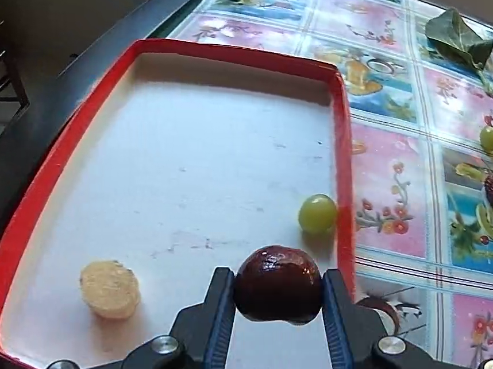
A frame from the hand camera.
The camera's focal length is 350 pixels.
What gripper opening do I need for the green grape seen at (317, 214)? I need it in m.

0.025 m

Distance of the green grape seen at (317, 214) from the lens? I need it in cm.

21.8 cm

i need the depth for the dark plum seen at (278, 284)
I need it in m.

0.111 m

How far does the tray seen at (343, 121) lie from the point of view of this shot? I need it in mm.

267 mm

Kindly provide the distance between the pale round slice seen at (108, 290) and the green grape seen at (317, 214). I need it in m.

0.130 m

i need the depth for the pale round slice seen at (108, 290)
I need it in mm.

162 mm

